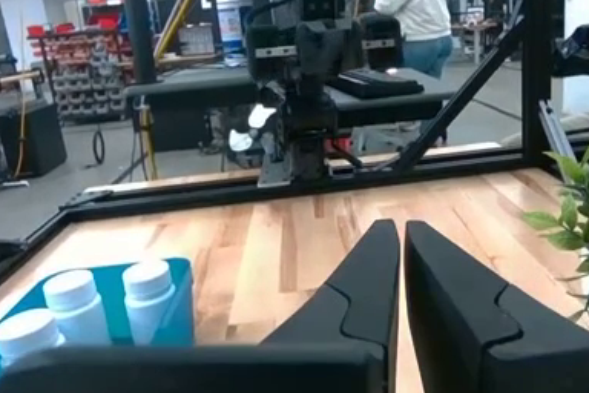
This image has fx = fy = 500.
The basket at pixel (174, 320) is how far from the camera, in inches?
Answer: 15.5
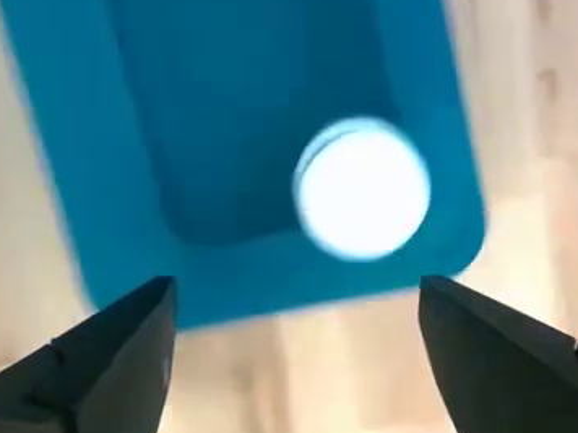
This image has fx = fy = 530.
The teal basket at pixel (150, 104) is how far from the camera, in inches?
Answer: 8.7
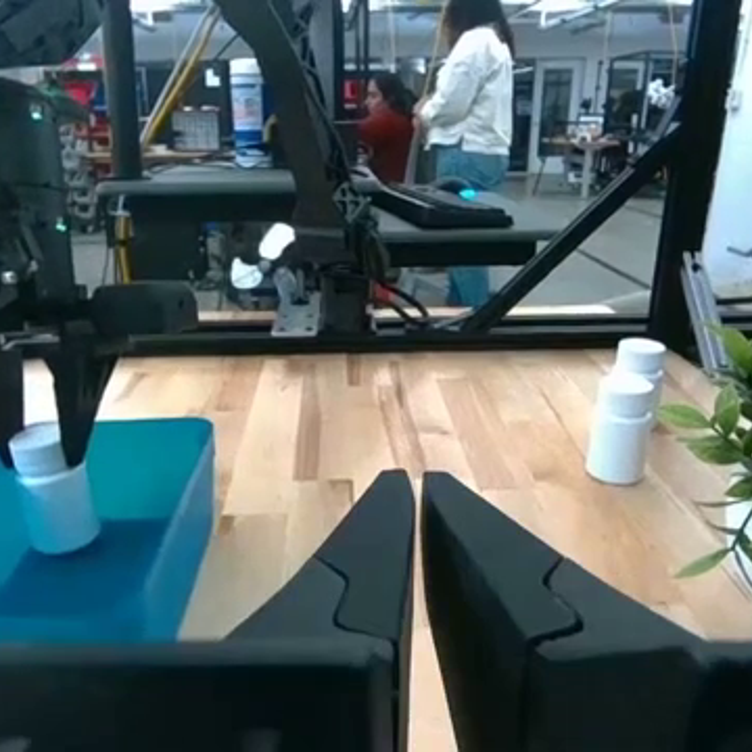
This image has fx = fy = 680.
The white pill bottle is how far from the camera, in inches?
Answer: 15.4
